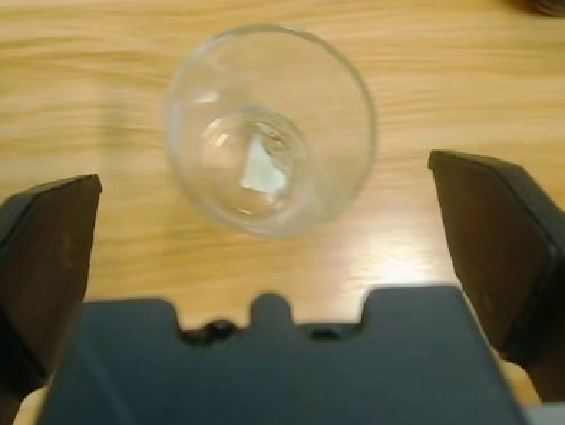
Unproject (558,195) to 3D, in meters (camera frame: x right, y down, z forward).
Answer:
(0.157, -0.009, 0.251)

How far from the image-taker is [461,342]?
0.171 ft

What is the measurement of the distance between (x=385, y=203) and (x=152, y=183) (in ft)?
0.407

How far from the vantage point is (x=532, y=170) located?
250 millimetres

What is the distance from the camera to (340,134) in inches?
9.15

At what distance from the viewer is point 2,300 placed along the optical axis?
7.3cm

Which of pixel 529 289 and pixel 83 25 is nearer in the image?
pixel 529 289

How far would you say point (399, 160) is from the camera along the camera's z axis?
0.237 metres

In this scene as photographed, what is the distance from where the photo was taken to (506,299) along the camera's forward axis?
0.287 feet

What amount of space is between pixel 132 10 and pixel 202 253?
0.433 ft

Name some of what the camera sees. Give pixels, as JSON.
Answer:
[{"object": "glass", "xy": [270, 128]}]

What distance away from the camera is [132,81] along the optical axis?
21.5 cm

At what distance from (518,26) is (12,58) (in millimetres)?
279

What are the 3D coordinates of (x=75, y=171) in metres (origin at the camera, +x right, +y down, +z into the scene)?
(-0.104, -0.021, 0.209)

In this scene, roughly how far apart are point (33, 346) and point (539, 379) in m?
0.099

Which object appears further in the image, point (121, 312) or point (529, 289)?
point (529, 289)

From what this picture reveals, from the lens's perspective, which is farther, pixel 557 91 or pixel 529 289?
pixel 557 91

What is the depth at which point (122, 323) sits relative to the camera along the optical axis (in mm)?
54
